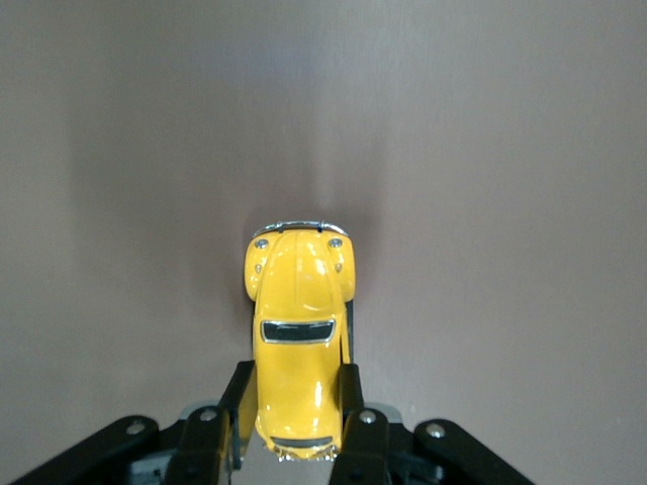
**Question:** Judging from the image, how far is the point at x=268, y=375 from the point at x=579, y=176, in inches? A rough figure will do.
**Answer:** 7 inches.

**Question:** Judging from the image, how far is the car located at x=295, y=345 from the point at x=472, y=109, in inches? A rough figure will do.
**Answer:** 5 inches.

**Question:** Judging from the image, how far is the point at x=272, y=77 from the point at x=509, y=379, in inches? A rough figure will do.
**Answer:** 7 inches.

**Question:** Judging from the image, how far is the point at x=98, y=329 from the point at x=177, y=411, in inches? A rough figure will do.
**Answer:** 2 inches.

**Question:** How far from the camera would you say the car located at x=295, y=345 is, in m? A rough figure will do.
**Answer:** 0.15 meters.

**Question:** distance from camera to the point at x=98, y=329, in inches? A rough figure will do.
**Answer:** 7 inches.

